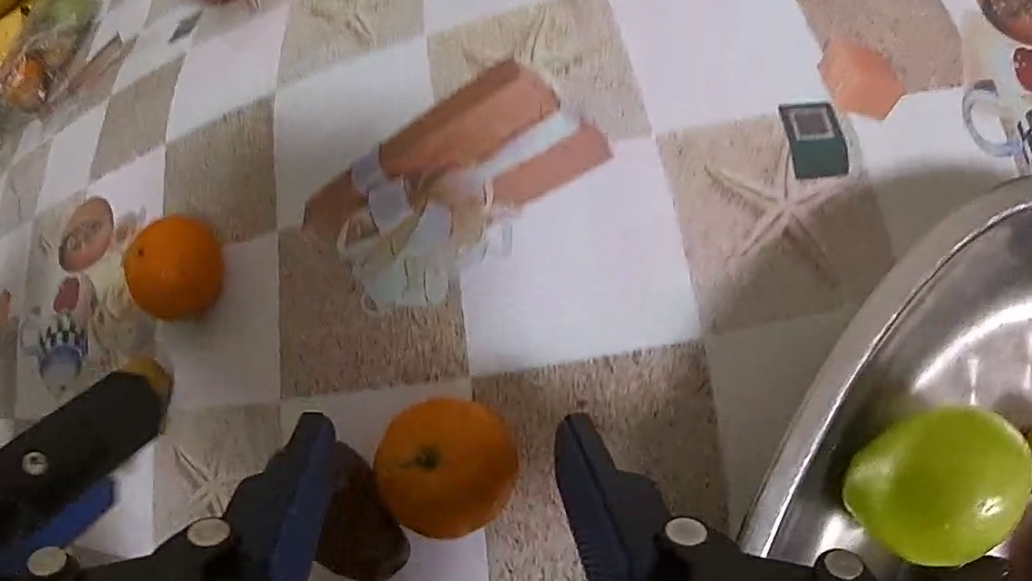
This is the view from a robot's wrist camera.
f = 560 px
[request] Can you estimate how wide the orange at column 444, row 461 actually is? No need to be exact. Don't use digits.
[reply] three centimetres
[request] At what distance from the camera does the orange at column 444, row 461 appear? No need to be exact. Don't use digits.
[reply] thirteen centimetres
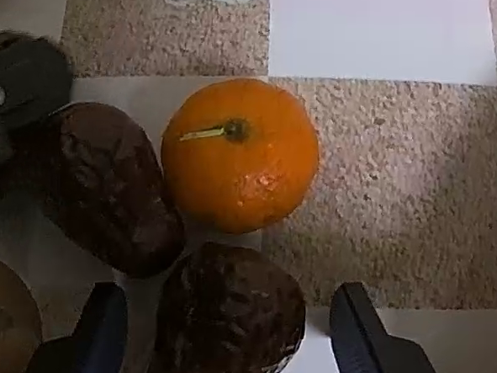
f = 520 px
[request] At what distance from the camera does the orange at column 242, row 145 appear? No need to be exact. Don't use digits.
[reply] eleven centimetres
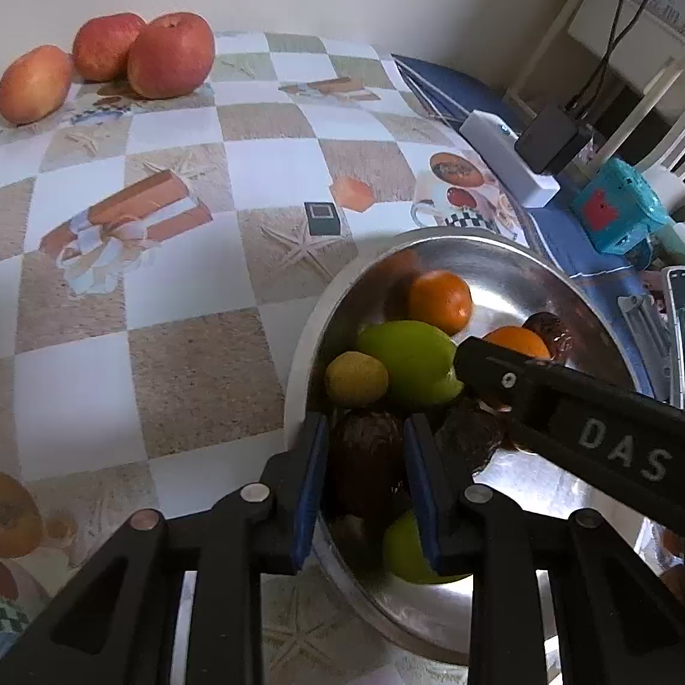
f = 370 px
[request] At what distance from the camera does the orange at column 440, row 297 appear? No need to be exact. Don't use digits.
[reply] eighteen centimetres
